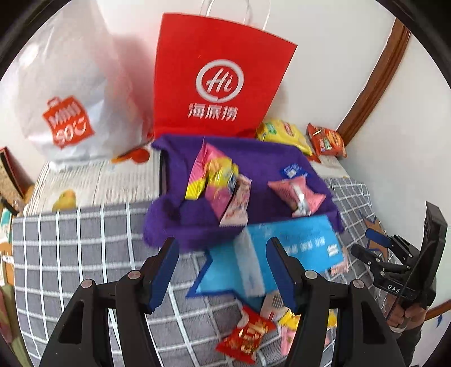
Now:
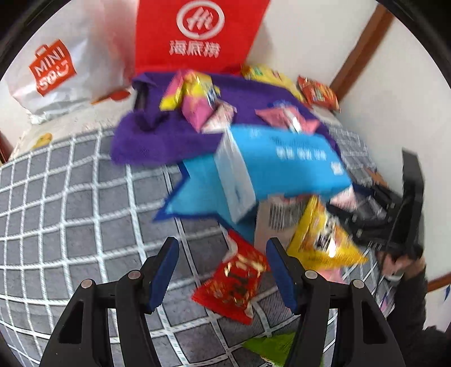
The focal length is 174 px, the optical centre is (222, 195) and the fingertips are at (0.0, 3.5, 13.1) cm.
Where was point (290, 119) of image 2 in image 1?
[298, 196]
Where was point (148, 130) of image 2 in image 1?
[175, 213]
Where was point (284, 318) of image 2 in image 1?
[278, 359]
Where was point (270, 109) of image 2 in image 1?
[282, 182]
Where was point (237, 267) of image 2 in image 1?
[247, 331]
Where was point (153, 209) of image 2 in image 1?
[185, 288]
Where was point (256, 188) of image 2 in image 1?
[265, 285]
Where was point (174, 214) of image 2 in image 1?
[201, 292]
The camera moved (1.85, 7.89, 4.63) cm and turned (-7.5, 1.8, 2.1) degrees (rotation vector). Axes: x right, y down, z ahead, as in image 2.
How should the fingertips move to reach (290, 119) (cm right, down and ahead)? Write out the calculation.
Same point in image 1: (298, 196)
Lens distortion: too large to triangulate
Depth ≈ 23.9 cm
Right of the camera ≈ 10.7 cm
Down from the camera ≈ -12.0 cm
Offset = (right, down, depth) - fingertips = (10.7, -12.0, 23.9) - (0.0, 3.5, 13.1) = (10.7, -15.5, 10.8) cm
Is that point where the fingertips would close? no
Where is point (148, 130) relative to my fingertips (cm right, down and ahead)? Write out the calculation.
Same point in image 1: (175, 213)
Lens distortion: too large to triangulate
Depth ≈ 19.7 cm
Right of the camera ≈ -9.4 cm
Down from the camera ≈ -8.4 cm
Offset = (right, down, depth) - fingertips = (-9.4, -8.4, 19.7) - (0.0, 3.5, 13.1) = (-9.4, -11.9, 6.6) cm
Is that point where the fingertips would close? no
